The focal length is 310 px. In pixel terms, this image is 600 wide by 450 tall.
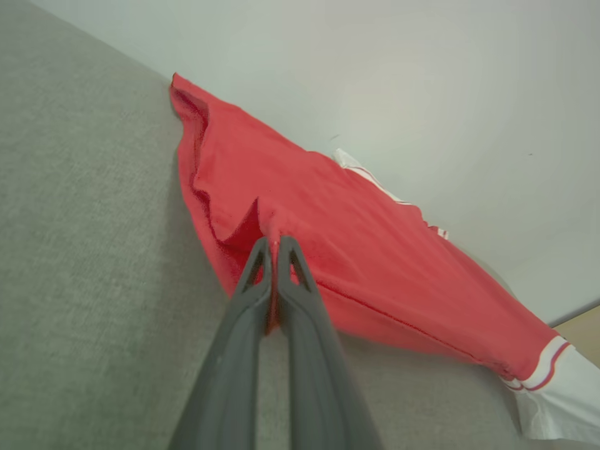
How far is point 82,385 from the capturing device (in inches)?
4.23

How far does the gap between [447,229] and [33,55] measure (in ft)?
2.613

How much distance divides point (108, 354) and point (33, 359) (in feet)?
0.088

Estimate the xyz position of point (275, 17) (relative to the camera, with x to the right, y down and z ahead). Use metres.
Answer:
(-0.034, -0.294, 0.433)

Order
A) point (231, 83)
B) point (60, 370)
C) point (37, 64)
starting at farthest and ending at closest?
1. point (231, 83)
2. point (37, 64)
3. point (60, 370)

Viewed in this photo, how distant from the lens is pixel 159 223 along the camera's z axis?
18.2cm

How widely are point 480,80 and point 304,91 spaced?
1.013 ft

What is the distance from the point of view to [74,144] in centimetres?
18.2

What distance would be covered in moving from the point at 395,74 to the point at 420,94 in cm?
6.2

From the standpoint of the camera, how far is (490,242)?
0.828 metres

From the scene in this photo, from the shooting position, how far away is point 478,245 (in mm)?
825

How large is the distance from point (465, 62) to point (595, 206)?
538mm

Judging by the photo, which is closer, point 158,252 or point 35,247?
point 35,247

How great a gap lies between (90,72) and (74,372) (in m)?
0.271

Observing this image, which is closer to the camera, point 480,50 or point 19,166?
point 19,166

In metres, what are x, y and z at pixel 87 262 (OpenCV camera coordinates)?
(-0.105, 0.019, 0.138)

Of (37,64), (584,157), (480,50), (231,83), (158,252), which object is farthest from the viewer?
(584,157)

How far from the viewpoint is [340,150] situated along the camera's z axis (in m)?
0.570

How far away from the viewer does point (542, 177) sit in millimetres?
716

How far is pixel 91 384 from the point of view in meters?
0.109

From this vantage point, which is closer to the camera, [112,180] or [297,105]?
[112,180]

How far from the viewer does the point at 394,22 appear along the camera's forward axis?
1.539 ft

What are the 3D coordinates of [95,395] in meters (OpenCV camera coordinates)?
(-0.081, 0.068, 0.108)
